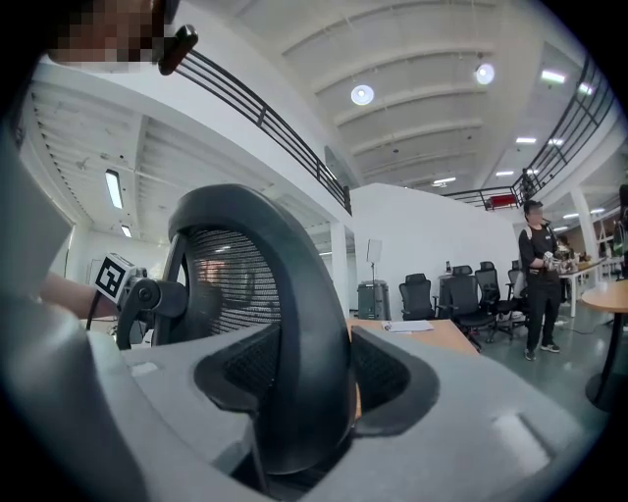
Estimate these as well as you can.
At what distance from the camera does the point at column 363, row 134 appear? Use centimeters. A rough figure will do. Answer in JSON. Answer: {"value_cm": 429}
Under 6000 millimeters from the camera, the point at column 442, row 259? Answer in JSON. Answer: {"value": true}
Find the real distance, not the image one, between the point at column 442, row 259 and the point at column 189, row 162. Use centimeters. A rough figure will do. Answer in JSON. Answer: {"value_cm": 444}
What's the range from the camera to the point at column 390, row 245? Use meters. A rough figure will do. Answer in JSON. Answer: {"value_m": 3.10}
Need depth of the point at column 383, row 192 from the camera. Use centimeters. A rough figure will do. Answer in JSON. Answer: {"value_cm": 332}
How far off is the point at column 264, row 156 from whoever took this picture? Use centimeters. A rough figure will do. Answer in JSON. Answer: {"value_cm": 138}
